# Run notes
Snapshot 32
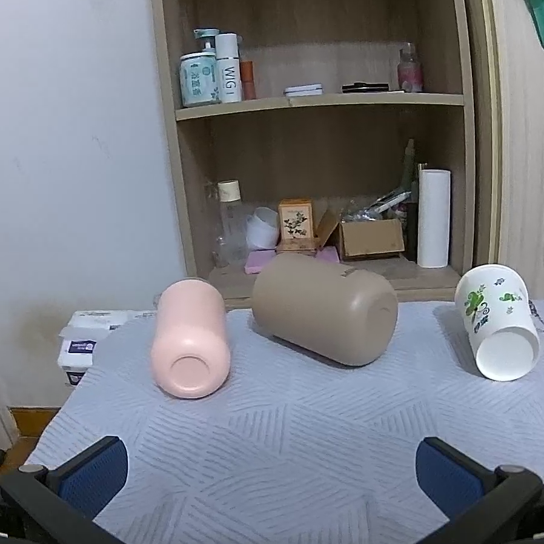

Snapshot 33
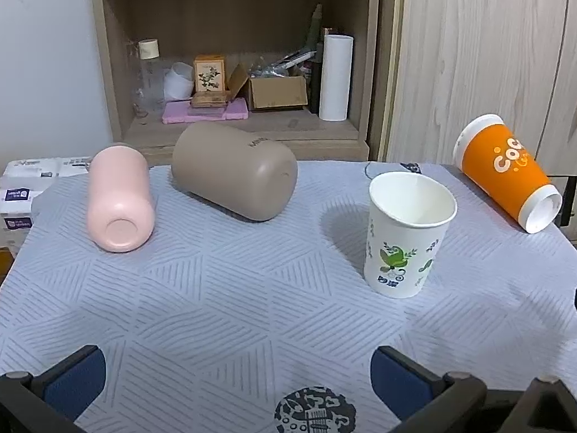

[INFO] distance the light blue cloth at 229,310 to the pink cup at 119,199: 128 mm
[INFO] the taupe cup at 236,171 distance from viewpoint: 357 mm
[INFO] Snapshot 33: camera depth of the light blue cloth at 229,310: 308 mm
